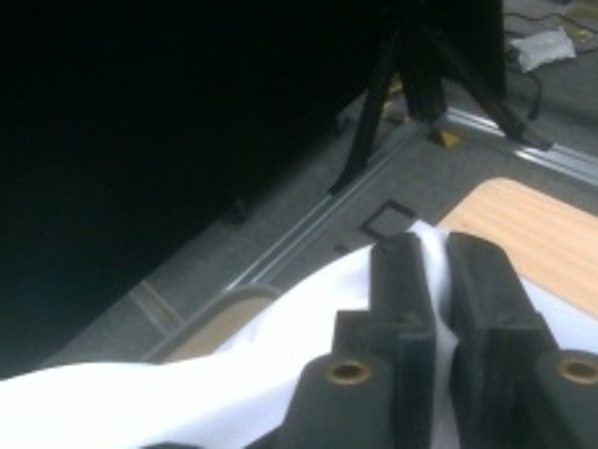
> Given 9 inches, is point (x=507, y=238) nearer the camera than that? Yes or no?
No
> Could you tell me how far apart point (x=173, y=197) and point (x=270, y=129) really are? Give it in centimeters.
The real-world distance between point (x=173, y=197) and point (x=270, y=129) is approximately 29.7 centimeters.
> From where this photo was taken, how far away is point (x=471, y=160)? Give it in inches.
Point (x=471, y=160) sits 57.4 inches from the camera.
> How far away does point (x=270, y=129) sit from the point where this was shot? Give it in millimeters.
The depth of point (x=270, y=129) is 1474 millimeters.
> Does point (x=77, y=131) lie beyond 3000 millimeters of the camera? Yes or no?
No
